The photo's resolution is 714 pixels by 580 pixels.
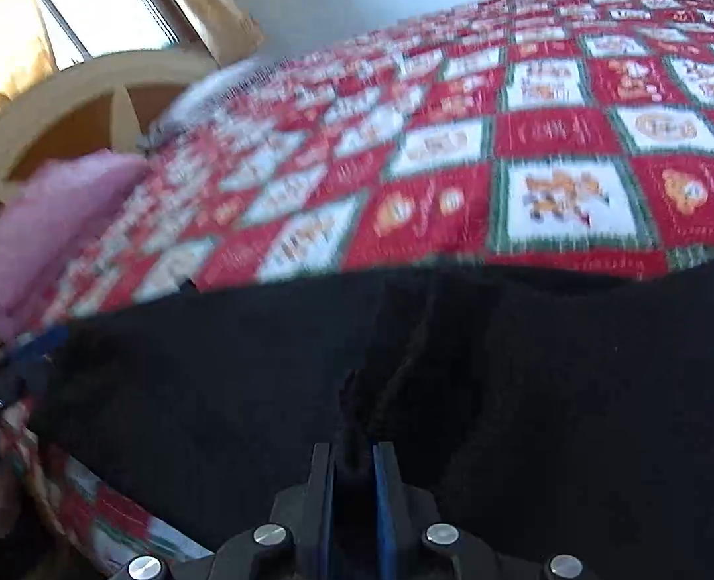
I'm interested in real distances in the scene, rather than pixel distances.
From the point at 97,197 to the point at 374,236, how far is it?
2.862 ft

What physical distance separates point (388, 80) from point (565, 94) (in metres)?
0.33

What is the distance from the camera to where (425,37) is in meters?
0.75

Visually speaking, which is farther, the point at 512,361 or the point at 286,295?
the point at 286,295

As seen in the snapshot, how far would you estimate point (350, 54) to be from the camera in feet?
3.19

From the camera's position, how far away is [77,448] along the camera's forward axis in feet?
0.86

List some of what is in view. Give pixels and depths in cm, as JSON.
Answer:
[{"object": "pink pillow", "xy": [32, 229], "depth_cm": 69.6}, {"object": "pale arched headboard", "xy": [32, 116], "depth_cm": 95.0}]

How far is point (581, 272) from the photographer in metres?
0.15

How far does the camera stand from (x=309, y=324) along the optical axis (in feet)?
0.69

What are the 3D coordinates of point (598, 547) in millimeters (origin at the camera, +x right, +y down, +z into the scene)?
(73, 73, 86)

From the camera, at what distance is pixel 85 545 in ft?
0.74

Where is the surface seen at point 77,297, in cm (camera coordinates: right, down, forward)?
(-43.1, -0.3, 52.3)

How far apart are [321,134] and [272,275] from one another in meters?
0.29

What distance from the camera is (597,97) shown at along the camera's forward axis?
0.29m

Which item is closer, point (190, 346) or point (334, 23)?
point (190, 346)

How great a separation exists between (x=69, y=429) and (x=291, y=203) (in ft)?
0.97

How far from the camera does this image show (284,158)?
19.43 inches

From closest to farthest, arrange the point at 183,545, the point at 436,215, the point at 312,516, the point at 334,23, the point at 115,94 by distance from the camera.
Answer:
the point at 312,516
the point at 183,545
the point at 436,215
the point at 115,94
the point at 334,23
